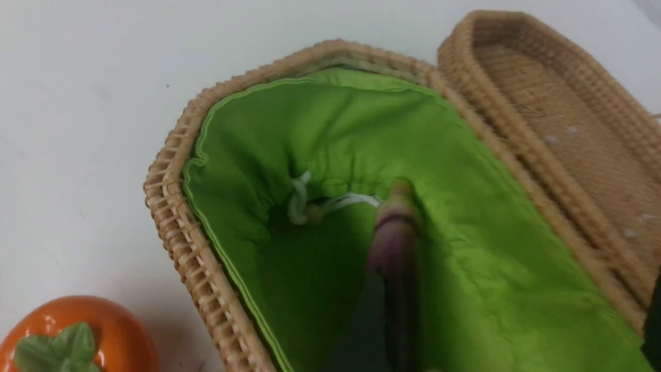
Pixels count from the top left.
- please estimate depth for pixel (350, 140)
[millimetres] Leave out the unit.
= 304
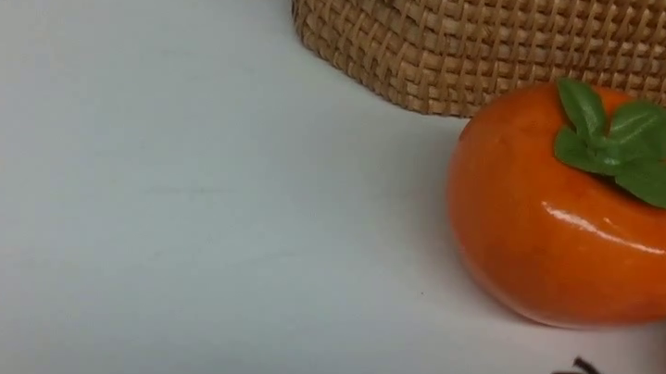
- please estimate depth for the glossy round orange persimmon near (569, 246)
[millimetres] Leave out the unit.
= 216
